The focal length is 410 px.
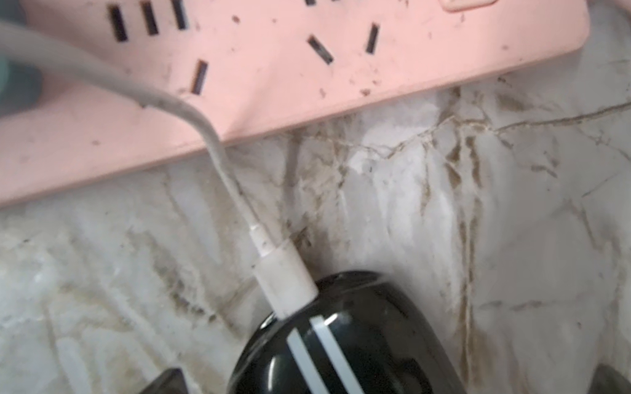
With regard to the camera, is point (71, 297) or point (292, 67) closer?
point (292, 67)

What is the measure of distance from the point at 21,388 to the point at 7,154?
63mm

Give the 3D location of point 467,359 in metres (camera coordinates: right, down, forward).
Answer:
(0.052, 0.051, 0.138)

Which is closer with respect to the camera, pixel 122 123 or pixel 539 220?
pixel 122 123

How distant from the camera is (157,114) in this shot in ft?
0.322

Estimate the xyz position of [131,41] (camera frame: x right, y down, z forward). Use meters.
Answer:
(-0.039, -0.032, 0.097)

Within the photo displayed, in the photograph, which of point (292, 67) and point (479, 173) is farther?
point (479, 173)

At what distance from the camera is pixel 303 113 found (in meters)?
0.100

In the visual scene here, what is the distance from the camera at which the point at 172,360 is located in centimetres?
13.0

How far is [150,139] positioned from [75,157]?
0.015m

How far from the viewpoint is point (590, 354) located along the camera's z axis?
0.142 metres

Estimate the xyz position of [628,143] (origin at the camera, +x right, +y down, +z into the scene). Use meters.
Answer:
(0.119, -0.019, 0.138)

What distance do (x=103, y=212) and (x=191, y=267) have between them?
0.027 m

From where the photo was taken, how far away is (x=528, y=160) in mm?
135

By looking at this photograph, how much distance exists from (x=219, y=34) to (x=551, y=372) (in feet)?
0.484

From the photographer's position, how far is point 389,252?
13.3 centimetres

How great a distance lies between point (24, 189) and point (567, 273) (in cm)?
15.8

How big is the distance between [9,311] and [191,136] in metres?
0.070

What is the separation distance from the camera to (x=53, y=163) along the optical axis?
0.098 metres

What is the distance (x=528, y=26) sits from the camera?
0.339 feet

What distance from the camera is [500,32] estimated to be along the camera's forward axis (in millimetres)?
102
